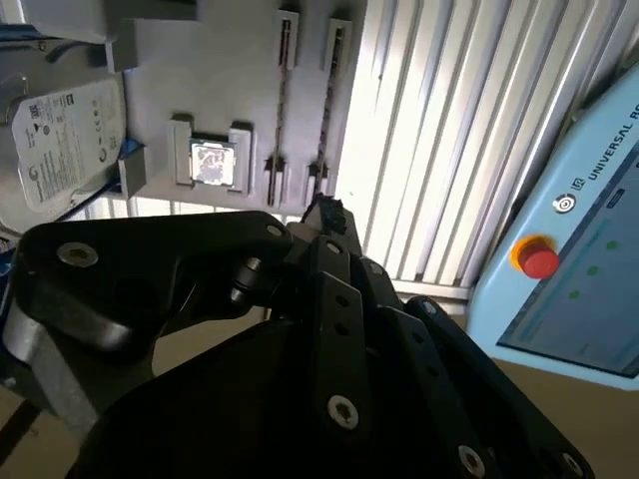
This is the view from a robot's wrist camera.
distant one of pixel (50,336), pixel (43,190) = pixel (43,190)
distant one of pixel (227,80), pixel (511,189) = pixel (511,189)
distant one of pixel (268,360), pixel (241,24) = pixel (241,24)
spatial distance pixel (43,190) to pixel (511,189) = 350 millimeters
pixel (607,299) / pixel (50,336) distance = 439 millimeters
